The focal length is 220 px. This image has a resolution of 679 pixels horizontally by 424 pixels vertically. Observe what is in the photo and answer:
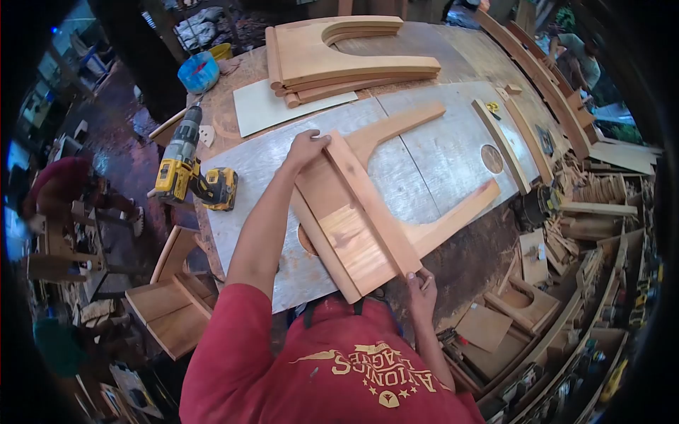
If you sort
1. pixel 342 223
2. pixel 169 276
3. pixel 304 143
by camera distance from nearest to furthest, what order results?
1. pixel 304 143
2. pixel 342 223
3. pixel 169 276

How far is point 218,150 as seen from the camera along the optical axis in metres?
0.585

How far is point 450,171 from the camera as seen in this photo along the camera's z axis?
1.955 ft

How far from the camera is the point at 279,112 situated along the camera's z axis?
609 mm

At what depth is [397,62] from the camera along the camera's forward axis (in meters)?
0.557

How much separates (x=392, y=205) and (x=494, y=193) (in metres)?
0.352

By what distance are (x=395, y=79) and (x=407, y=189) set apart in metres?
0.390

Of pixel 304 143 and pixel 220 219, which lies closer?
pixel 304 143

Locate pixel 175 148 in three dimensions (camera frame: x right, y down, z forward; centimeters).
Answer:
(-29.7, -10.7, 30.0)

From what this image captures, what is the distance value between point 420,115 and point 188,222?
1.711 meters

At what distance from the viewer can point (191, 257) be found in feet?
4.427

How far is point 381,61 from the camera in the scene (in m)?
0.550

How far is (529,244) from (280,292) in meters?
2.108

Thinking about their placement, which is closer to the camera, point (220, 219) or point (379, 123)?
point (220, 219)

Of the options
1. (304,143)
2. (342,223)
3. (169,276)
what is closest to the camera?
(304,143)

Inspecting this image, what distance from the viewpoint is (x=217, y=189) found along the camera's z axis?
0.476 meters

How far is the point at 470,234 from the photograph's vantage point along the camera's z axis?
4.716 ft

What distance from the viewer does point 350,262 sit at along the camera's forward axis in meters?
0.493

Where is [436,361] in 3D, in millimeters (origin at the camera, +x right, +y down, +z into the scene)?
(209, 331, 347)

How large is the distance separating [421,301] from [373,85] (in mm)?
646

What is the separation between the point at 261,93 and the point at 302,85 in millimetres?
154

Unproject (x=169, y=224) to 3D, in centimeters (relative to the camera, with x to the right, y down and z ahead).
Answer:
(-152.3, 14.6, 151.5)

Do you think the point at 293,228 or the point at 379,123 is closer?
the point at 293,228
